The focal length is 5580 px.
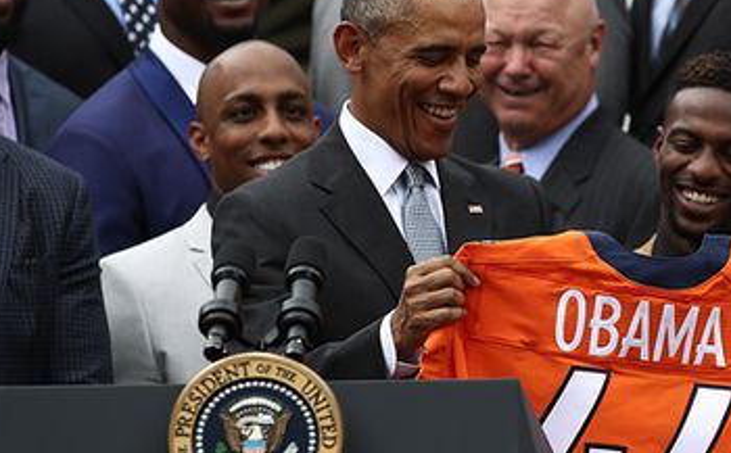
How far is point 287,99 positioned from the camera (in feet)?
46.6

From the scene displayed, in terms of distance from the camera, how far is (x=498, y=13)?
50.0ft

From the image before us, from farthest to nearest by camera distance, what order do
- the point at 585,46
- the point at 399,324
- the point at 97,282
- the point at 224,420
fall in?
the point at 585,46
the point at 97,282
the point at 399,324
the point at 224,420

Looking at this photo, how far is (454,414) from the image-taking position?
29.5ft

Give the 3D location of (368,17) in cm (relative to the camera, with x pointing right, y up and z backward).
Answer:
(1, 45, -1205)

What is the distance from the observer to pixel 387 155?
39.4 feet

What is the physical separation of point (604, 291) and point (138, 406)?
2621 mm

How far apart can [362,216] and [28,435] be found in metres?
2.87

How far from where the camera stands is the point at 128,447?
9.01m

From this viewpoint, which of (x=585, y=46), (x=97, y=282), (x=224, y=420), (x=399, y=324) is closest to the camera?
(x=224, y=420)

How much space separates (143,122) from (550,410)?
3.39 meters

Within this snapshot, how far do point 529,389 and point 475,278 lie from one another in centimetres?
45

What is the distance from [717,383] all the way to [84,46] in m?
4.91

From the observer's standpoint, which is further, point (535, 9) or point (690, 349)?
point (535, 9)

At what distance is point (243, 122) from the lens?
46.4 feet

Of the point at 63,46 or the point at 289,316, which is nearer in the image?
the point at 289,316

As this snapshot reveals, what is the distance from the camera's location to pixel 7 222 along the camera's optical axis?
500 inches

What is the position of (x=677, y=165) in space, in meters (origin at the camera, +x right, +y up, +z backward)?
(0.75, 0.14, -13.34)

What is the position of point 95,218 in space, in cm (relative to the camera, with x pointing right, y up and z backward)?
(-70, 2, -1455)

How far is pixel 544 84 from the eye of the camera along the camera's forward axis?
15081 millimetres

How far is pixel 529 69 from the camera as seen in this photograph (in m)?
15.1

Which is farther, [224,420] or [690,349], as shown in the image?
[690,349]

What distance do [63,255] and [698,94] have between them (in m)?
1.66
